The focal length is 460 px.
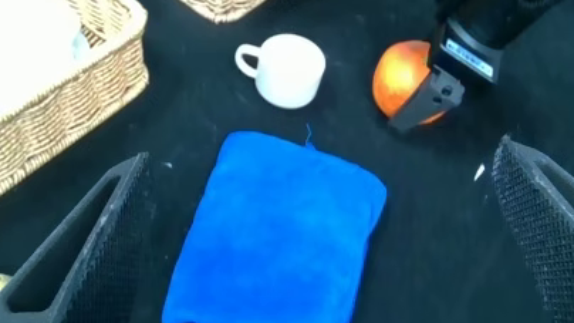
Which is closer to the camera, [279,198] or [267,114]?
[279,198]

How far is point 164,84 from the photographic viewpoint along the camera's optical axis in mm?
391

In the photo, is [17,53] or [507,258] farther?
[507,258]

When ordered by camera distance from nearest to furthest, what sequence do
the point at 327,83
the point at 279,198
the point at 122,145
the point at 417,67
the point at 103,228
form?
the point at 103,228
the point at 279,198
the point at 122,145
the point at 417,67
the point at 327,83

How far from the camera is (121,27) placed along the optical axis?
1.182 feet

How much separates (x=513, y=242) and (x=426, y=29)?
0.25m

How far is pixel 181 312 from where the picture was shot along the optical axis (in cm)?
26.0

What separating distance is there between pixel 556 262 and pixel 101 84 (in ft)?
1.04

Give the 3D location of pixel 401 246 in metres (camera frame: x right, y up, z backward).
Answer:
(0.087, -0.065, -0.346)

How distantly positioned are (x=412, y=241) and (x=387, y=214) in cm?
2.8

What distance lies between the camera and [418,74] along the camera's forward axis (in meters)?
0.38

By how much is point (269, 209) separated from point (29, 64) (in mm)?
200

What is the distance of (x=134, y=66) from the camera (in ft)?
1.17

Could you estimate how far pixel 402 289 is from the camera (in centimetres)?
32.6

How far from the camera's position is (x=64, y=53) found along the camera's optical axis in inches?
13.22

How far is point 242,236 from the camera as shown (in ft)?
0.97

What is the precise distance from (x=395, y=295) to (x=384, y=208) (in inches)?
2.76

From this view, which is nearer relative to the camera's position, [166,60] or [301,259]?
[301,259]

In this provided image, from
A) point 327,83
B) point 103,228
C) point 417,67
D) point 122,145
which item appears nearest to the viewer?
point 103,228

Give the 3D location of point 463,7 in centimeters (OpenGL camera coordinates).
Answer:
(12.4, 10.8, -32.5)

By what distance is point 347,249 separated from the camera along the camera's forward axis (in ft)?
0.99

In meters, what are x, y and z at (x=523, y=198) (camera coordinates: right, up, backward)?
(0.054, -0.009, -0.105)

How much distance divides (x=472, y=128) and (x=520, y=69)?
0.12 metres
